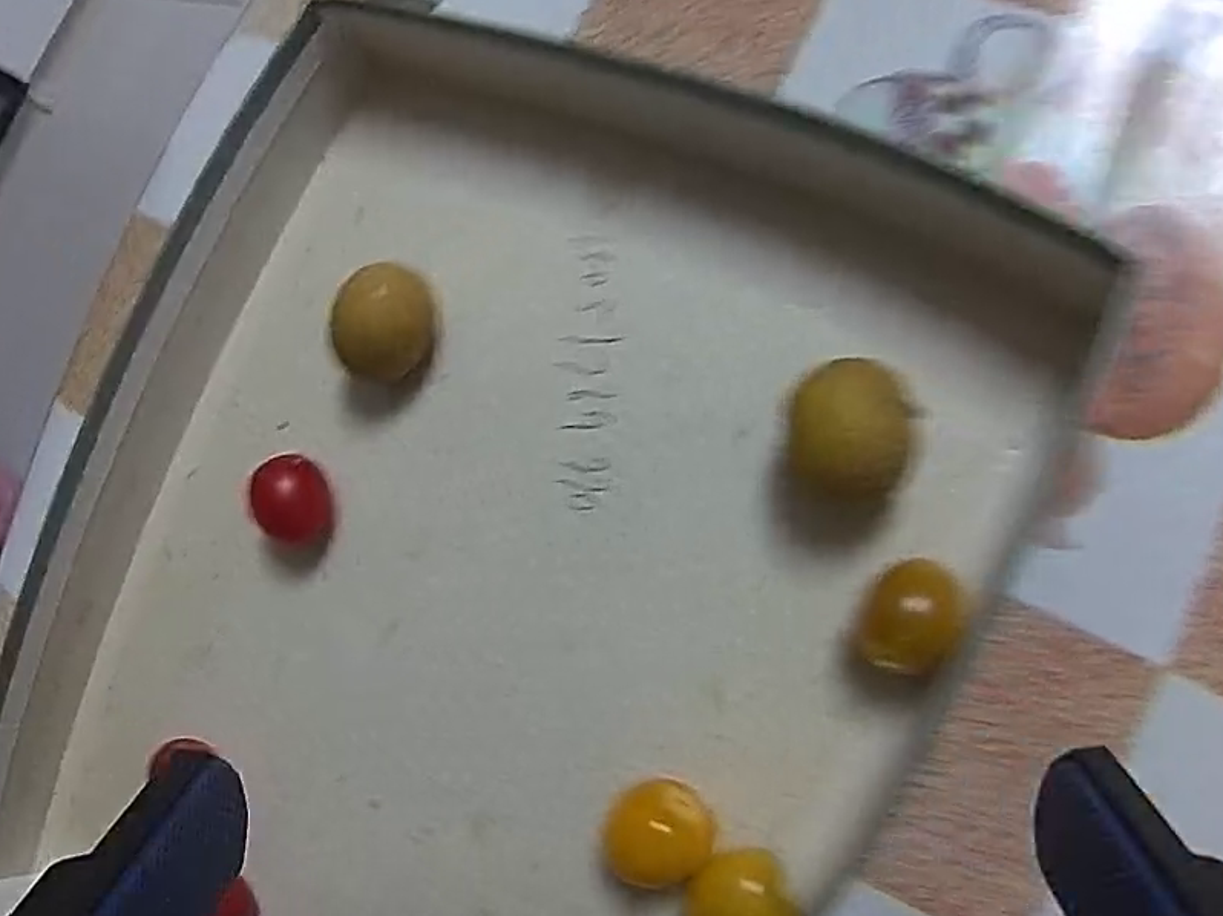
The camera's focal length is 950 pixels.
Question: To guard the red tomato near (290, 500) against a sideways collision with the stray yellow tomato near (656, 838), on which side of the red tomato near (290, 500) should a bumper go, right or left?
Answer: Right.

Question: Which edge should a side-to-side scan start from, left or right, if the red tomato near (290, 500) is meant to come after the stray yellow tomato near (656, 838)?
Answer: Right.

